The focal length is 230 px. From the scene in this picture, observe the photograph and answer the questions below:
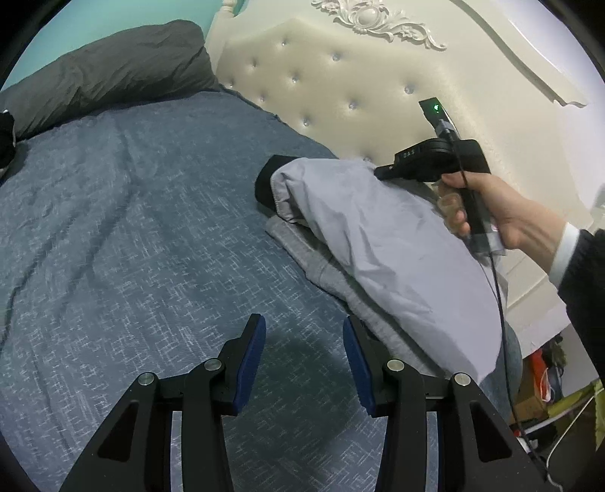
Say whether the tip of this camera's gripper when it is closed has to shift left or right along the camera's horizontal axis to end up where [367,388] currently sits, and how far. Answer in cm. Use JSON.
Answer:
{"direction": "right", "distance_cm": 2.4}

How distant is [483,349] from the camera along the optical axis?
0.497 ft

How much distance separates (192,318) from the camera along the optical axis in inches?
7.94

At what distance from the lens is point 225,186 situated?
1.098ft

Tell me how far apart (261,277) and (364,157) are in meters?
0.32

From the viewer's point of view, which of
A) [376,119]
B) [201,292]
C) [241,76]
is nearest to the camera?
[201,292]

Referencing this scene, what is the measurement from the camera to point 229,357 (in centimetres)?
8.4

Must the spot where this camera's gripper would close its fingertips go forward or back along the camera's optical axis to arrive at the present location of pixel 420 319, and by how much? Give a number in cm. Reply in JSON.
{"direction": "forward", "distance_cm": 3.7}

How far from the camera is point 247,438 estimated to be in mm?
145

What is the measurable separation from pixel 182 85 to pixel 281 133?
1.234 ft

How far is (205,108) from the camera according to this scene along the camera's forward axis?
0.51 meters

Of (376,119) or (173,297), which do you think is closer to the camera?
(173,297)

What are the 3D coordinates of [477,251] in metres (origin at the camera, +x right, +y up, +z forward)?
(0.197, 0.006, 0.212)

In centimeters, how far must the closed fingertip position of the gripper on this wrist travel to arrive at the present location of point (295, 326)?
10.6

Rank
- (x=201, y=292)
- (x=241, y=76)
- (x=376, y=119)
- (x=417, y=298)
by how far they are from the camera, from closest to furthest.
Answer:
(x=417, y=298), (x=201, y=292), (x=376, y=119), (x=241, y=76)

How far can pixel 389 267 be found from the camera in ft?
0.61

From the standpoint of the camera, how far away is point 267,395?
6.94 inches

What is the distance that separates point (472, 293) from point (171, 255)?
1.056ft

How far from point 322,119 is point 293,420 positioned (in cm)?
50.6

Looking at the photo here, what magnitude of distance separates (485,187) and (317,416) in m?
0.28

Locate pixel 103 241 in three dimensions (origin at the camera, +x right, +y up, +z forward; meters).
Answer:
(-0.237, 0.019, 0.205)

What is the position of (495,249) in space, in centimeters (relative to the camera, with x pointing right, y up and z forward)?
(21.0, 0.8, 19.2)

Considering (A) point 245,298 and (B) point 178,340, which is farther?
(A) point 245,298

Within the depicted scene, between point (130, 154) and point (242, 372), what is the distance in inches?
16.98

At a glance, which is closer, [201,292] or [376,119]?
[201,292]

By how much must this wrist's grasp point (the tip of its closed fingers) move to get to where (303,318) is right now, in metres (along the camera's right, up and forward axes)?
(0.002, -0.029, 0.107)

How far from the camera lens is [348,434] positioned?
16.9 centimetres
